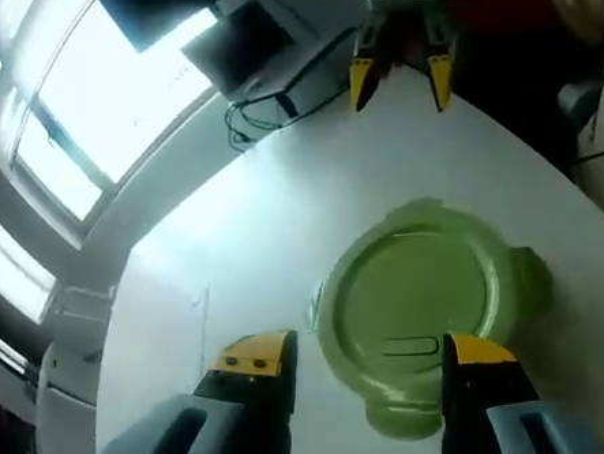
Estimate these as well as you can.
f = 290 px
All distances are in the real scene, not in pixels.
From pixel x=345, y=160, how far is pixel x=368, y=63? Reply in plain English.
approx 10.4 inches
Looking at this photo, what's the depth of pixel x=205, y=254? Reply in plain English.
Maybe 23.8 inches.
Depth check: which is nearer the camera, pixel x=345, y=160 or pixel x=119, y=310? Reply in plain English.
pixel x=345, y=160
How far away does pixel x=368, y=63 sit from the point where this was shot? Reply in plain English.
9.3 inches, roughly.
